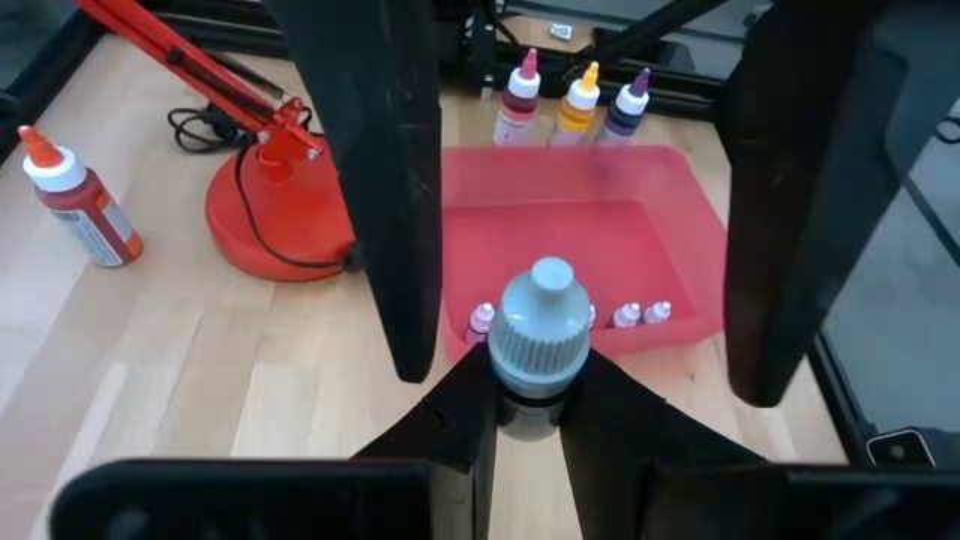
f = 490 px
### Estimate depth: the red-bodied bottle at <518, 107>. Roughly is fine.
45 cm.

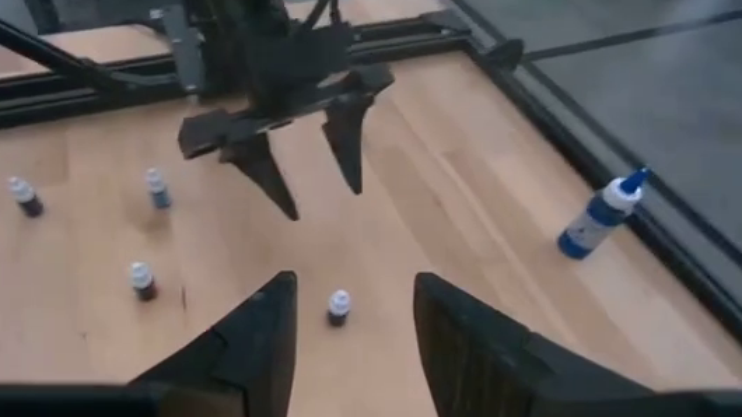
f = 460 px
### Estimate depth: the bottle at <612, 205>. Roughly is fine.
41 cm.

